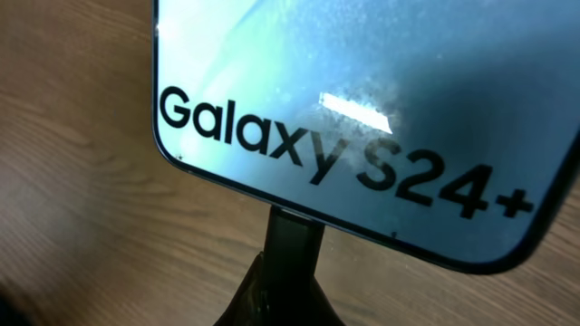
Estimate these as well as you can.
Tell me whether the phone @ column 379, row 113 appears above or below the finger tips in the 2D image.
Above.
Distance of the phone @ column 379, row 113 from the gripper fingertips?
6.7cm.
